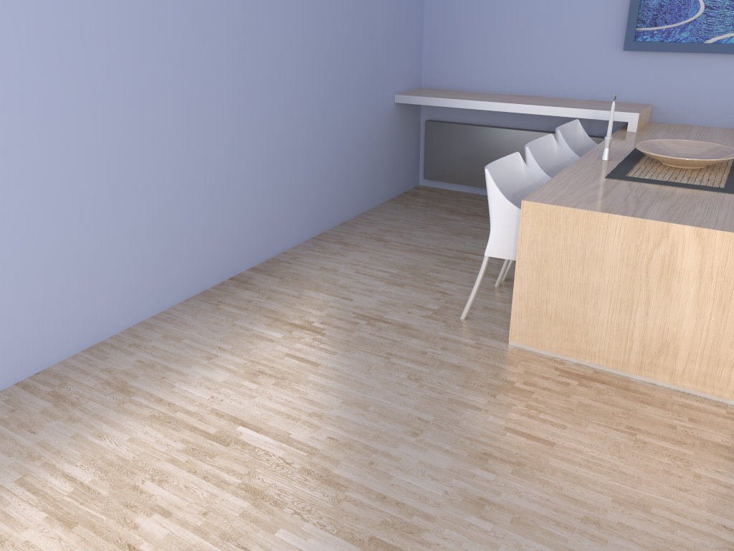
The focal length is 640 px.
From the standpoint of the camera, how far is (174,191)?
3306 millimetres

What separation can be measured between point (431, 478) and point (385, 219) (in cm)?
286

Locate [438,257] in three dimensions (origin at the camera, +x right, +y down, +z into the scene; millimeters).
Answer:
(460, -118, 4102)

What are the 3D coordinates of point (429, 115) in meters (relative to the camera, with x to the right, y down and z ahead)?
(0.54, -1.36, 5.42)

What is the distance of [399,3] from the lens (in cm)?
480

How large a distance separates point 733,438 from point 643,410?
12.7 inches

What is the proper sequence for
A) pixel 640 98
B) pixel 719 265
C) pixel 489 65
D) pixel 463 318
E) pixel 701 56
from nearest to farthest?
1. pixel 719 265
2. pixel 463 318
3. pixel 701 56
4. pixel 640 98
5. pixel 489 65

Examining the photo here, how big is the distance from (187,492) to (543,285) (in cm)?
171

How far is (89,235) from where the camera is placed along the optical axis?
2928 mm

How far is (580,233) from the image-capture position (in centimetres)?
269

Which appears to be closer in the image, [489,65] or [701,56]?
[701,56]

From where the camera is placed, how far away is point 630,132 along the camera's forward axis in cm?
417

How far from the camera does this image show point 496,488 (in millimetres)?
2154

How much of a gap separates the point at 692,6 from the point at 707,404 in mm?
2811

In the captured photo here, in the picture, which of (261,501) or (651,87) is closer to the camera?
(261,501)

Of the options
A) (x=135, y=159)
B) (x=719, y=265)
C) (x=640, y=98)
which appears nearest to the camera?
(x=719, y=265)

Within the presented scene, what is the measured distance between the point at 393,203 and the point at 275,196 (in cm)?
142

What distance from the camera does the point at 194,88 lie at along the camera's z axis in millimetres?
3281

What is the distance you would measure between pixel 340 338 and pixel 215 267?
100 cm

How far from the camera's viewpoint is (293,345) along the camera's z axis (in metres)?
3.06

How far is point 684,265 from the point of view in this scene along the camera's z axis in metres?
2.50

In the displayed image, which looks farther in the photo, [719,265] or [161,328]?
[161,328]

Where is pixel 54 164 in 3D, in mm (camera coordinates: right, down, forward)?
(-1333, -473, 2715)
